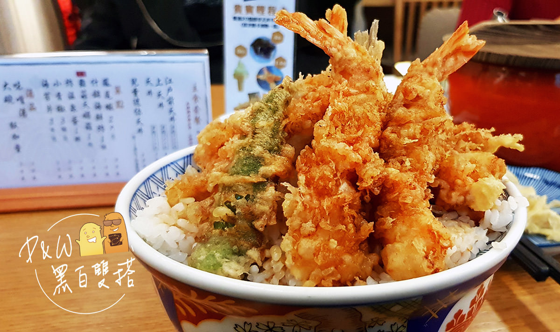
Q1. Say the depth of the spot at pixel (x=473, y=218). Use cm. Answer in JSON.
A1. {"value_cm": 22.6}

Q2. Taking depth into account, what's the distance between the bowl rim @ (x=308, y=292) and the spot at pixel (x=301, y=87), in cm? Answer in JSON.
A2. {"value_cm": 11.5}

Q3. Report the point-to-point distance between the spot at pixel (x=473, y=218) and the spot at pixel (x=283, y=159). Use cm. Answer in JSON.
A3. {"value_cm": 10.0}

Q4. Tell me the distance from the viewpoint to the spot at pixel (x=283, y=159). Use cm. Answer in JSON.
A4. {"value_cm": 21.7}

